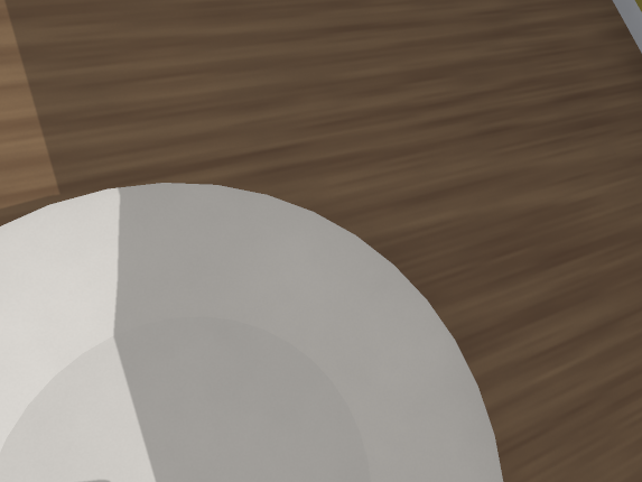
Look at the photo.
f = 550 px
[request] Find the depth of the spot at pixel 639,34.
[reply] Judging by eye, the spot at pixel 639,34 is 13.6 inches from the camera.
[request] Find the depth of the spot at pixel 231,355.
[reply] Judging by eye, the spot at pixel 231,355 is 8.0 inches from the camera.
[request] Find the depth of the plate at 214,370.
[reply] Judging by eye, the plate at 214,370 is 7.9 inches from the camera.
